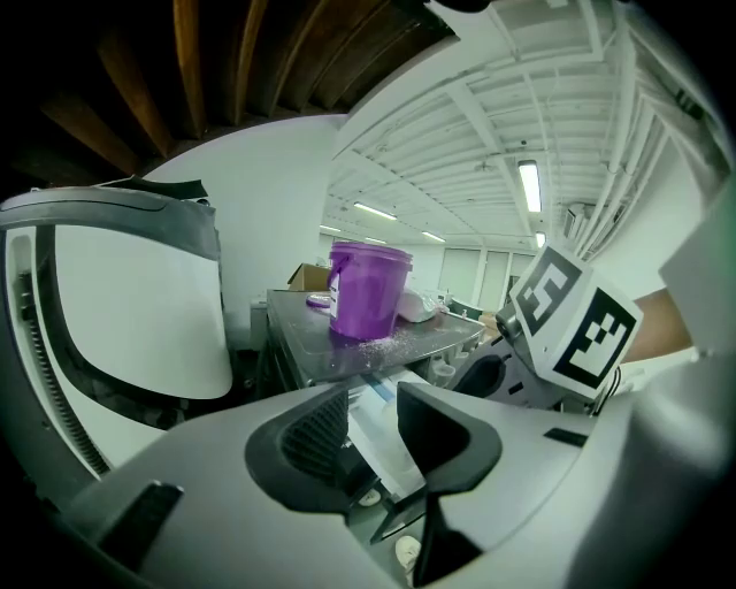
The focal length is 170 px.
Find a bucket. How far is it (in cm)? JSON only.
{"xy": [366, 278], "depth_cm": 28.4}
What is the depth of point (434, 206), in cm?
341.7
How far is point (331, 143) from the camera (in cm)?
141.5
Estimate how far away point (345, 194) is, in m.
3.694
